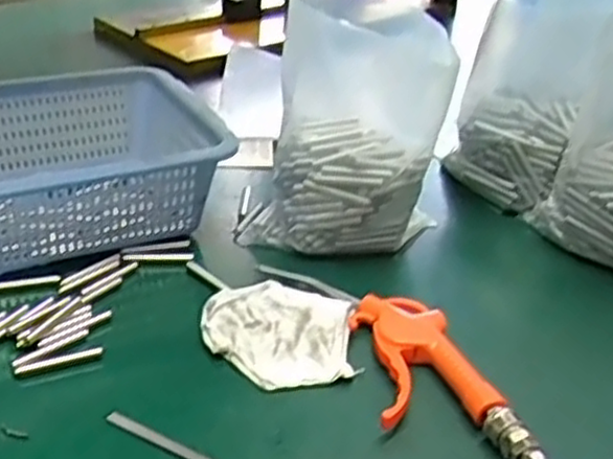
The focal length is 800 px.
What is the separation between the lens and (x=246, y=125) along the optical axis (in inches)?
40.17

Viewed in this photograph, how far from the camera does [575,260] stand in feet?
2.39

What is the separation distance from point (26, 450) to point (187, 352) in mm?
132

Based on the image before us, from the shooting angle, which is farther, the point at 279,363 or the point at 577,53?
the point at 577,53

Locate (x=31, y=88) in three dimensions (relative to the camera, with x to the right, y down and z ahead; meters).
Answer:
(-0.272, -0.140, 0.787)

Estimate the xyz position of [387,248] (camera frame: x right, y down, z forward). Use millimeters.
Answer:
(71, 17, 703)

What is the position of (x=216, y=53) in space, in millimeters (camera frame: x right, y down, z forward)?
(-130, -252, 1142)

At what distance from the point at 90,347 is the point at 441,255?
36.8 cm

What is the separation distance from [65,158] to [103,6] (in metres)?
2.05

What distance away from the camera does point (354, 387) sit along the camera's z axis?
0.55 metres

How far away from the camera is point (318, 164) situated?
0.66m

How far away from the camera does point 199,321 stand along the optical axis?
23.56 inches

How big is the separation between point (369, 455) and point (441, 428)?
0.192 ft

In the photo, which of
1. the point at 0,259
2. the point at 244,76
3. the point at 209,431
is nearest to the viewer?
the point at 209,431

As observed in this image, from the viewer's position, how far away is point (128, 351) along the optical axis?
0.56 metres

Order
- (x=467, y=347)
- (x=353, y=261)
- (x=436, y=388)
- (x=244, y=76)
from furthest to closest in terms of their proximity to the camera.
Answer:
(x=244, y=76), (x=467, y=347), (x=353, y=261), (x=436, y=388)

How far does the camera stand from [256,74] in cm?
106.0

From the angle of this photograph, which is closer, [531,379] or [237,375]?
[237,375]

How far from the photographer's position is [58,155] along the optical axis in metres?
0.81

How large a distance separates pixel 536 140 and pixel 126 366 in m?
0.44

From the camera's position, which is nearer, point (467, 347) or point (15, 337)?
point (15, 337)

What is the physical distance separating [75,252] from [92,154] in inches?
7.35

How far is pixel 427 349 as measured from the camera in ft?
1.85
